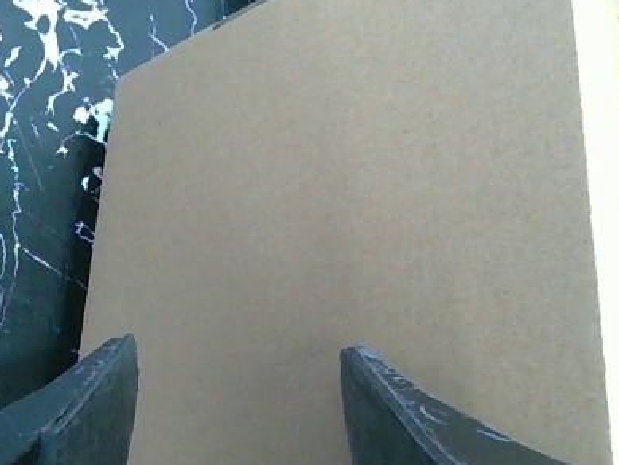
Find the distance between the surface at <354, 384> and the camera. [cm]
13.1 cm
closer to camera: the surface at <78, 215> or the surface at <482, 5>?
The surface at <482, 5>
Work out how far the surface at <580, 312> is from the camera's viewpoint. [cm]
12.4 cm
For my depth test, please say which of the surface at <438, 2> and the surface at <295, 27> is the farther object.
The surface at <295, 27>
